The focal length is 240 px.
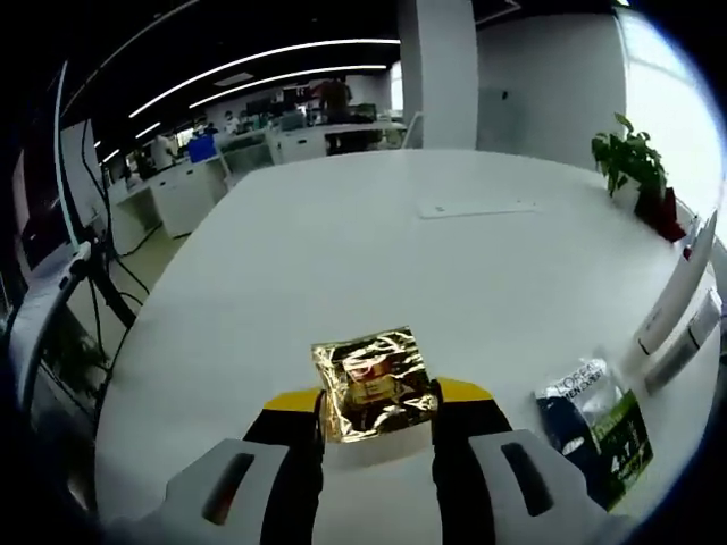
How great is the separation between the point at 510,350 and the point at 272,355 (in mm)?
205

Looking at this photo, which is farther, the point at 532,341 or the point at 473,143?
the point at 473,143

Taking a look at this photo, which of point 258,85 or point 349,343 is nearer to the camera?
point 349,343

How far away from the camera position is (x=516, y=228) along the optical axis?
32.9 cm

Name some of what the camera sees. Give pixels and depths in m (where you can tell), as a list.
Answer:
- gold foil sachet (370, 380): 0.117 m
- flat white card (475, 208): 0.387 m
- green sachet (599, 427)
- white table (340, 250): 0.306 m
- potted plant (632, 164)

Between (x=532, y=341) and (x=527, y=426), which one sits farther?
(x=532, y=341)

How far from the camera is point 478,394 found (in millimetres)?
82

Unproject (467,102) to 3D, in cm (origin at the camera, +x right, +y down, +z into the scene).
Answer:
(113.9, -195.2, 209.5)

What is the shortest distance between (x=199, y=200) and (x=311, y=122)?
2.809 metres

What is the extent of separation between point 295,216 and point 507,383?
1.283ft

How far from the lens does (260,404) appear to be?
15.0cm

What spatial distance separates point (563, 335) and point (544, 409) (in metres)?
0.088

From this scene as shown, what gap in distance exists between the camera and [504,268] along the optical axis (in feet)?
0.837

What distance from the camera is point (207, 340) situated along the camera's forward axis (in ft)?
0.649

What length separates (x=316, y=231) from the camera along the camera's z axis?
35.0 centimetres

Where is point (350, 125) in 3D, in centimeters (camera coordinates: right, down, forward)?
(-20.0, -160.2, 227.9)

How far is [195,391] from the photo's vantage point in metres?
0.152

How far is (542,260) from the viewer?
10.31 inches
